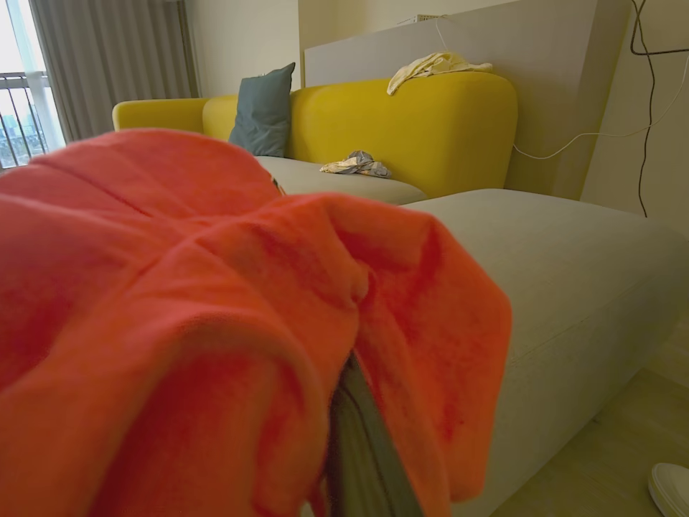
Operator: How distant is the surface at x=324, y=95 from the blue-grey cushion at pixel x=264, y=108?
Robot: 0.35m
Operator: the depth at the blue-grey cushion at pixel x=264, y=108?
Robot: 1.68m
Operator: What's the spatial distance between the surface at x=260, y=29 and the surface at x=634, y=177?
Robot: 2.23m
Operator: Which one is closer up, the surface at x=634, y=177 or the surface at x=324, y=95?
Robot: the surface at x=634, y=177
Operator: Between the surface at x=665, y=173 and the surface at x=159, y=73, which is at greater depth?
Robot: the surface at x=159, y=73
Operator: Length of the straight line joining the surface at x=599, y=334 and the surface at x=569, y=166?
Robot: 0.86m
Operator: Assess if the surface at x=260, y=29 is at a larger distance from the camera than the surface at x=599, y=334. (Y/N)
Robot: Y
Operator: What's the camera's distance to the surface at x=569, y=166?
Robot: 1.14m
